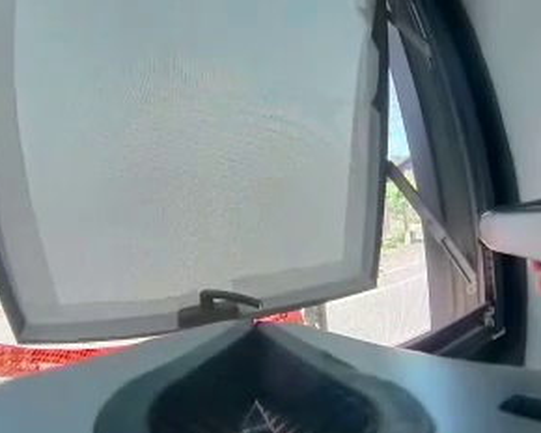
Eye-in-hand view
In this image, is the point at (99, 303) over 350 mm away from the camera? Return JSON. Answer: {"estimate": true}
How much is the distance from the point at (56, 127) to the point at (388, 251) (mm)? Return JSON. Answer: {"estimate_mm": 737}
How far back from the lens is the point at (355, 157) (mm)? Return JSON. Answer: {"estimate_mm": 584}
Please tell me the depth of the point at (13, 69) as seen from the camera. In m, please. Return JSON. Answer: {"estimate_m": 0.334}
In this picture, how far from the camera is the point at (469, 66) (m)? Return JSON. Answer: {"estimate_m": 0.375}
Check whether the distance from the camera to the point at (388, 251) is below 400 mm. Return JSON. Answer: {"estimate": false}
